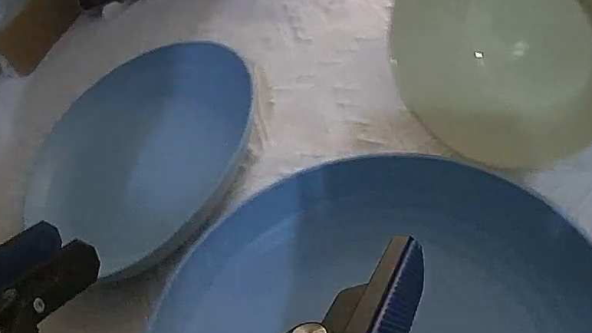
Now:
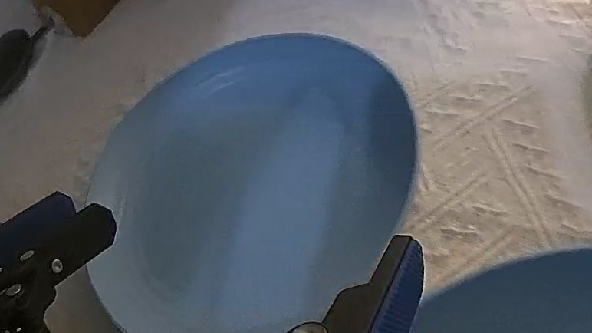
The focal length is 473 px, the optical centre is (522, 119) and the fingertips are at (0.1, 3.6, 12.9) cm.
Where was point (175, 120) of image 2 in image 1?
[91, 126]
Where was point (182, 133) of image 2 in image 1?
[95, 135]
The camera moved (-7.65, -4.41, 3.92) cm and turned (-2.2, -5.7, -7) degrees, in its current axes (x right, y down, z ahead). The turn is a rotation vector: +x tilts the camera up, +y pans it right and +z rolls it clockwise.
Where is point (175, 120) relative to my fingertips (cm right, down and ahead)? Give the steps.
Match in image 1: (91, 126)
Lens distortion: too large to triangulate
Depth by eye ≈ 22.4 cm
Right of the camera ≈ -20.4 cm
Down from the camera ≈ 0.1 cm
From the fingertips = (right, down, depth) - fingertips = (-20.4, 0.1, 22.4) - (0.1, 3.6, 12.9) = (-20.5, -3.5, 9.5) cm
Would closing now pinch that exact spot? no
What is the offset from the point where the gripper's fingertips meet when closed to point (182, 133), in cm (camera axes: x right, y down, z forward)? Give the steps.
Match in image 1: (95, 135)
Lens distortion: too large to triangulate
Depth by eye ≈ 22.3 cm
Right of the camera ≈ -19.8 cm
Down from the camera ≈ 0.8 cm
From the fingertips = (right, down, depth) - fingertips = (-19.8, 0.8, 22.3) - (0.1, 3.6, 12.9) = (-19.9, -2.8, 9.4) cm
Would closing now pinch that exact spot? no
